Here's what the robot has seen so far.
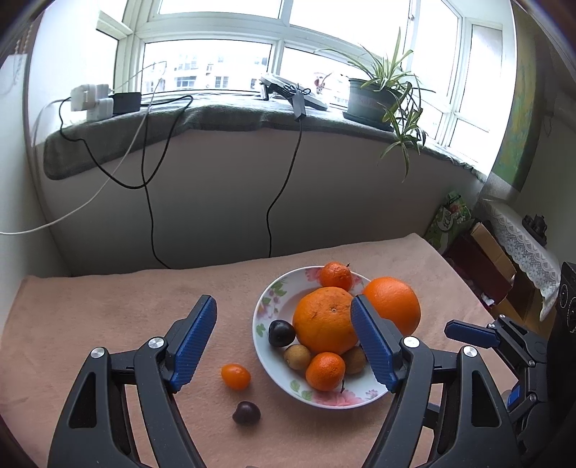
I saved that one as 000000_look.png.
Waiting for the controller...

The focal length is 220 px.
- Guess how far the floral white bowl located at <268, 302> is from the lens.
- 23 cm.
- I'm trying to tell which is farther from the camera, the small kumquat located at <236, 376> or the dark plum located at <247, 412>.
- The farther one is the small kumquat.
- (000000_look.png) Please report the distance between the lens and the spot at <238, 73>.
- 86 cm or so.
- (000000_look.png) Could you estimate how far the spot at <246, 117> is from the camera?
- Looks like 32 cm.
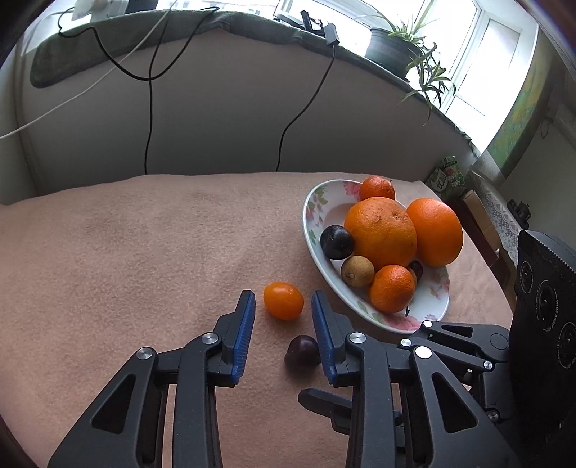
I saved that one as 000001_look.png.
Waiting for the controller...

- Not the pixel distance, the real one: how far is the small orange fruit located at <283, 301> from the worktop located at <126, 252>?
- 13 cm or so.
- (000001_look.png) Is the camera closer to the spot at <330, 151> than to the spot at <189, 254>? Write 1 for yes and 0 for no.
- 0
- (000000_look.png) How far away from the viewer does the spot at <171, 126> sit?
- 28 cm from the camera.
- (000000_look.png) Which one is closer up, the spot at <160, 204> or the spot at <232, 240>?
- The spot at <160, 204>, by the look of it.
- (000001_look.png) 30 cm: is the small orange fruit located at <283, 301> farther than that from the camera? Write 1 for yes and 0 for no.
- 0
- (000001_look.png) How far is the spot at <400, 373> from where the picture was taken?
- Depth: 6 cm.
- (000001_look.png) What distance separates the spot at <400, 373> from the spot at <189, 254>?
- Just about 16 cm.
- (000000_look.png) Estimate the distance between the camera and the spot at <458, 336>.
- I'd say 14 cm.
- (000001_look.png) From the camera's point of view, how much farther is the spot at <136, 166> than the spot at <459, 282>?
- The spot at <136, 166> sits 5 cm further back.
